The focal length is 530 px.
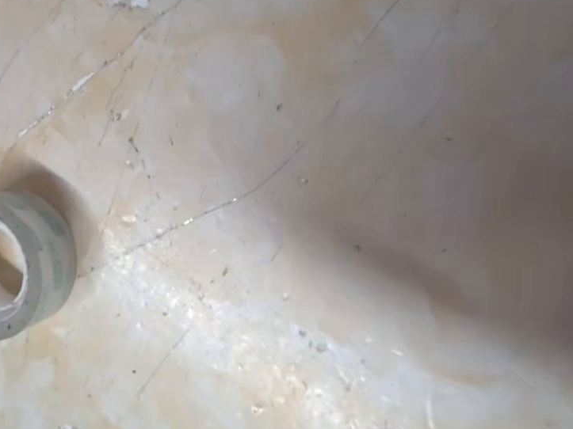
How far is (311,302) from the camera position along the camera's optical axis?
16.1 centimetres

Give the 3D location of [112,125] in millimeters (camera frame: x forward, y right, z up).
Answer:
(167, -58, 27)

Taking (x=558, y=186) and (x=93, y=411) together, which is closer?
(x=558, y=186)

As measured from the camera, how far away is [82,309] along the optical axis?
0.178m

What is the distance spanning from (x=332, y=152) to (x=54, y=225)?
9.4 centimetres

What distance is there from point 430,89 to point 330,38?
29mm

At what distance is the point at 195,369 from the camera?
0.562 feet

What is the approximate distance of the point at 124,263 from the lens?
17.2 cm

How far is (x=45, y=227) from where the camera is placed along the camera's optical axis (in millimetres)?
166

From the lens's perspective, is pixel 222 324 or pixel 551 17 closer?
pixel 551 17

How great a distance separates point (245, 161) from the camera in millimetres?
160

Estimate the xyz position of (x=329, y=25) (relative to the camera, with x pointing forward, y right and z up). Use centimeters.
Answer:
(15.0, 1.0, 4.9)

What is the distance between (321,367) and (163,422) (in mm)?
57

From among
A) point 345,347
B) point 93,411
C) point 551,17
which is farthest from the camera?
point 93,411

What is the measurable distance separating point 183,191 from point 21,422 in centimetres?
10.8

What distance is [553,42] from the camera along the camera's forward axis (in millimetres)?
141

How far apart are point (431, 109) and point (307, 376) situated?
0.078m

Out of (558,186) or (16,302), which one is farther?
(16,302)

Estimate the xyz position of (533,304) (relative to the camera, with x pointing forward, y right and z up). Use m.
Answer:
(0.149, 0.059, -0.020)

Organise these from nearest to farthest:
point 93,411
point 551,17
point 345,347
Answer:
point 551,17
point 345,347
point 93,411

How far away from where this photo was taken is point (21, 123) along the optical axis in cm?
17.5

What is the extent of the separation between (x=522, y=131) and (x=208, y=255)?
9.0 centimetres

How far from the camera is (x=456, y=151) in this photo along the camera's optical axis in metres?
0.148
